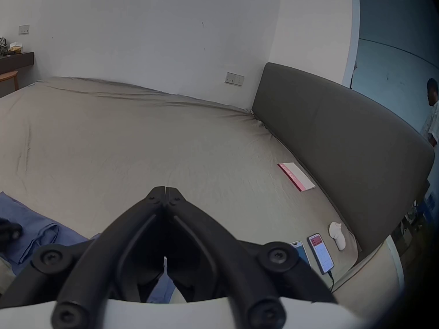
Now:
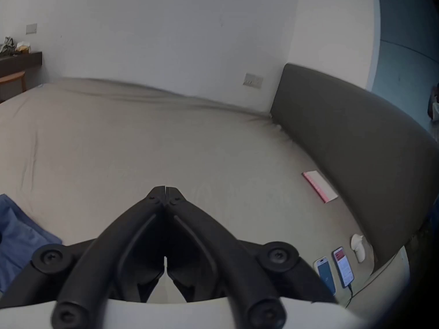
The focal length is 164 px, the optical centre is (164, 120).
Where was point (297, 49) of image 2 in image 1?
[277, 48]
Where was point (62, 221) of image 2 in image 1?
[52, 199]
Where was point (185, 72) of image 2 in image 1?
[169, 71]
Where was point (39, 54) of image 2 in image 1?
[31, 54]
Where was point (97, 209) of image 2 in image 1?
[83, 188]
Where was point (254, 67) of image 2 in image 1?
[235, 66]
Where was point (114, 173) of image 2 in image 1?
[98, 159]
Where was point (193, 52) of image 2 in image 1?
[176, 52]
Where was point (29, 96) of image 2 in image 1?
[21, 95]
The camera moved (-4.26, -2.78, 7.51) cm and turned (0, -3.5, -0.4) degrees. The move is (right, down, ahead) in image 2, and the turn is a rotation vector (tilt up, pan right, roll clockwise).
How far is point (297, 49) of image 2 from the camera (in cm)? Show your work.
In image 1: (277, 48)
Lens distortion: too large to triangulate
Depth by eye ≈ 99.6 cm
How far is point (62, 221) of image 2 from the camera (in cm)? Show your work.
In image 1: (52, 199)
Lens distortion: too large to triangulate
Depth by eye ≈ 29.8 cm
